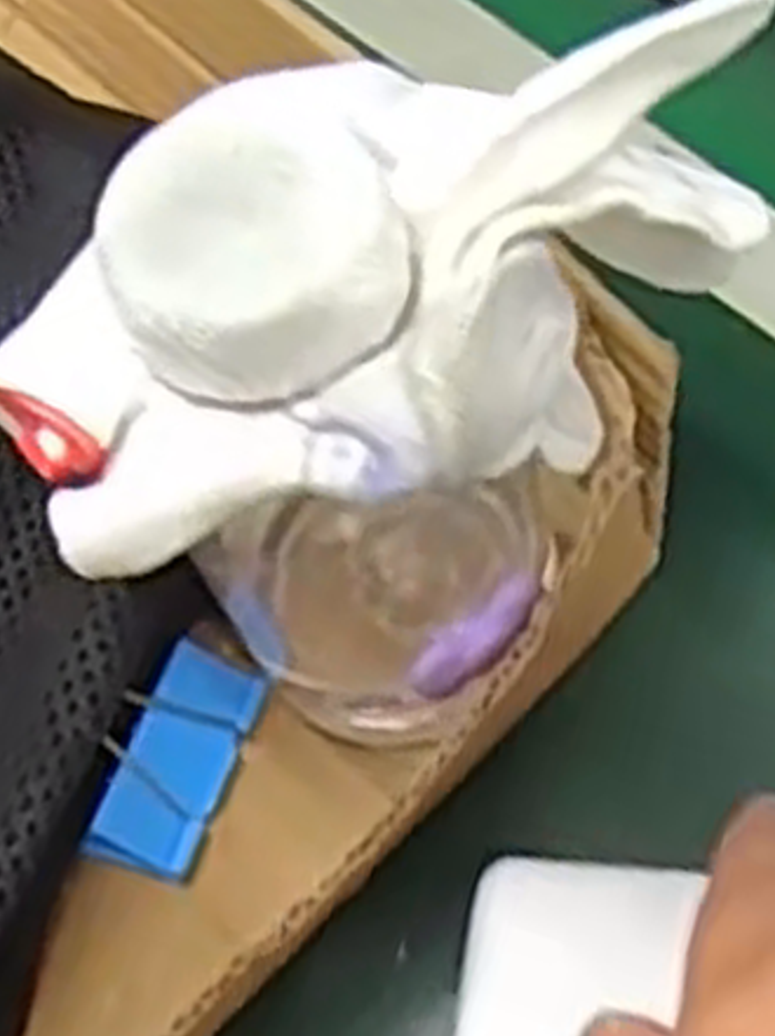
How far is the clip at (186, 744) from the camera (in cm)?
36.3
